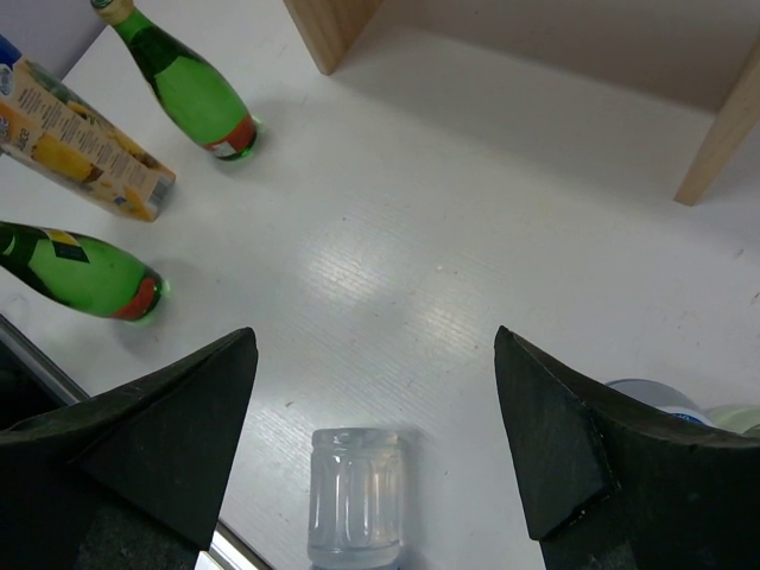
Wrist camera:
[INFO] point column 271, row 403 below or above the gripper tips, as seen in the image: below
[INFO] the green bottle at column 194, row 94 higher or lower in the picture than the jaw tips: higher
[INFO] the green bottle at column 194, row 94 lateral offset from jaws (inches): left 7
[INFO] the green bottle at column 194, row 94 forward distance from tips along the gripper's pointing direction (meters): 0.33
